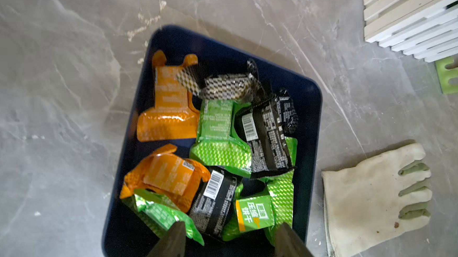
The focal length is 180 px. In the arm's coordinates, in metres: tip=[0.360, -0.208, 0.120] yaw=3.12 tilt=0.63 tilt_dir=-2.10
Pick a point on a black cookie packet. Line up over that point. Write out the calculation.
Black cookie packet: pixel (211, 206)
Where the gripper would land: (196, 189)
Error right in the picture ≈ 0.016 m
Error up in the picture ≈ -0.019 m
Picture right, in the arm's axes = (cos(yaw), sin(yaw)) = (cos(3.12), sin(3.12)) = (-1.000, 0.022)
Picture up, in the arm's axes = (-sin(yaw), cos(yaw)) = (-0.022, -1.000)
Move = error right · picture right + error up · picture up = 0.016 · (-1.000, 0.022) + (-0.019) · (-0.022, -1.000) = (-0.016, 0.019) m
Target = tip + move = (0.360, -0.208) + (-0.016, 0.019) = (0.344, -0.189) m
Distance to move = √((-0.016)² + 0.019²) = 0.025 m
Already lined up (within 0.02 m)? 0.025 ≥ 0.02, so no
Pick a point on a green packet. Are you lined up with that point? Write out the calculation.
Green packet: pixel (153, 206)
Where the gripper would land: (196, 189)
Error right in the picture ≈ -0.041 m
Error up in the picture ≈ -0.005 m
Picture right, in the arm's axes = (cos(yaw), sin(yaw)) = (cos(3.12), sin(3.12)) = (-1.000, 0.022)
Picture up, in the arm's axes = (-sin(yaw), cos(yaw)) = (-0.022, -1.000)
Move = error right · picture right + error up · picture up = -0.041 · (-1.000, 0.022) + (-0.005) · (-0.022, -1.000) = (0.041, 0.004) m
Target = tip + move = (0.360, -0.208) + (0.041, 0.004) = (0.401, -0.204) m
Distance to move = √(0.041² + 0.004²) = 0.041 m
Lined up (within 0.02 m)? 0.041 ≥ 0.02, so no
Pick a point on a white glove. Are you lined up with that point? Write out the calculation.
White glove: pixel (365, 204)
Where the gripper would land: (196, 189)
Error right in the picture ≈ 0.270 m
Error up in the picture ≈ -0.045 m
Picture right, in the arm's axes = (cos(yaw), sin(yaw)) = (cos(3.12), sin(3.12)) = (-1.000, 0.022)
Picture up, in the arm's axes = (-sin(yaw), cos(yaw)) = (-0.022, -1.000)
Move = error right · picture right + error up · picture up = 0.270 · (-1.000, 0.022) + (-0.045) · (-0.022, -1.000) = (-0.269, 0.051) m
Target = tip + move = (0.360, -0.208) + (-0.269, 0.051) = (0.091, -0.157) m
Distance to move = √((-0.269)² + 0.051²) = 0.274 m
Lined up (within 0.02 m)? 0.274 ≥ 0.02, so no
